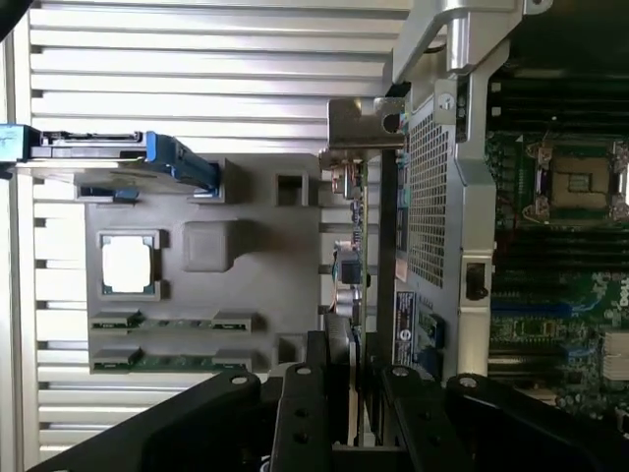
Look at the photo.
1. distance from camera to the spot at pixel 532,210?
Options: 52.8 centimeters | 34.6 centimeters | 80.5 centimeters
34.6 centimeters
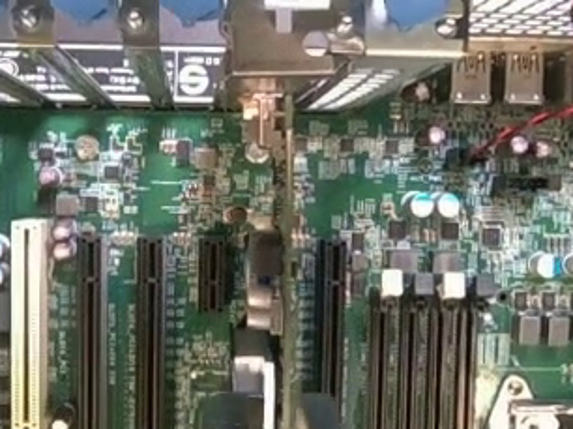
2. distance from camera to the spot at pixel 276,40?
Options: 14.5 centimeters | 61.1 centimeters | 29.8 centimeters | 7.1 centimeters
14.5 centimeters
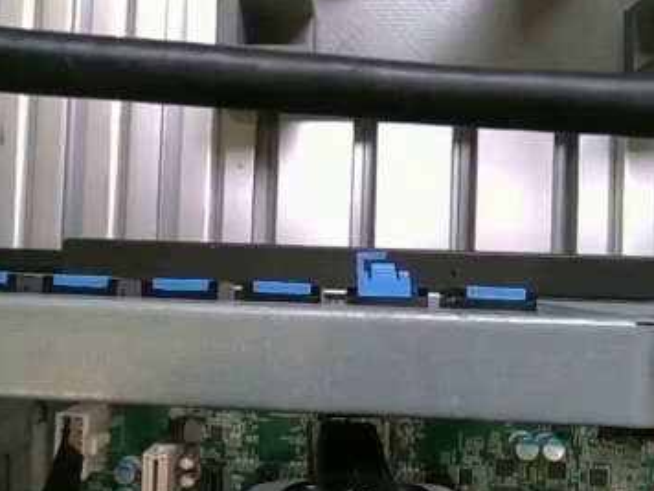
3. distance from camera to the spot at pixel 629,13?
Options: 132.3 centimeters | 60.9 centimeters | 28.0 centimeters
28.0 centimeters
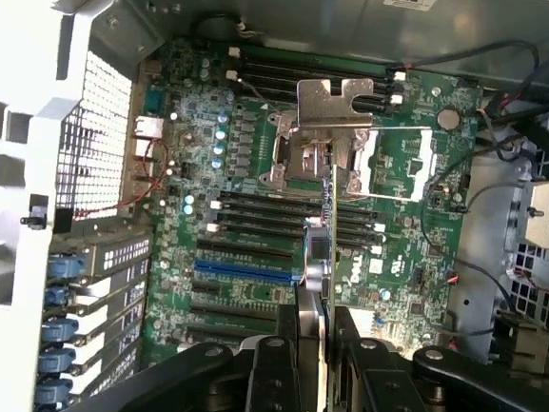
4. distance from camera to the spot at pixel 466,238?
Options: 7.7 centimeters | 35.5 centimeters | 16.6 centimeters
35.5 centimeters
